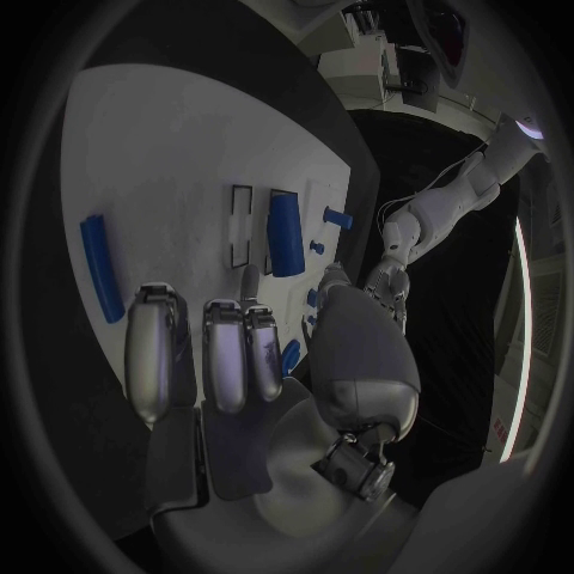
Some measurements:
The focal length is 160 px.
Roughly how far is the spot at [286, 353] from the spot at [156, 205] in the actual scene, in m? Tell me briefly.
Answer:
Straight-line distance, the spot at [286, 353] to the spot at [156, 205]: 0.269m.
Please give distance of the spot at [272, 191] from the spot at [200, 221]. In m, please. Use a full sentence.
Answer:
Measured point to point, the spot at [272, 191] and the spot at [200, 221] are 0.062m apart.
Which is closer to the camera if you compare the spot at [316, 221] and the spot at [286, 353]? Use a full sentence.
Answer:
Of the spot at [286, 353] and the spot at [316, 221], the one nearer the lens is the spot at [316, 221].
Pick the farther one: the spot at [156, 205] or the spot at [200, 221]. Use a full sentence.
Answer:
Looking at the spot at [156, 205] and the spot at [200, 221], the one further back is the spot at [200, 221].
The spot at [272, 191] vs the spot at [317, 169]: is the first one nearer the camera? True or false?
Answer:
True.
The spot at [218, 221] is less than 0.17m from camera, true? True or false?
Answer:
True.
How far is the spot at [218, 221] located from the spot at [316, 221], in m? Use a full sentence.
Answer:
The Euclidean distance from the spot at [218, 221] to the spot at [316, 221] measures 0.150m.
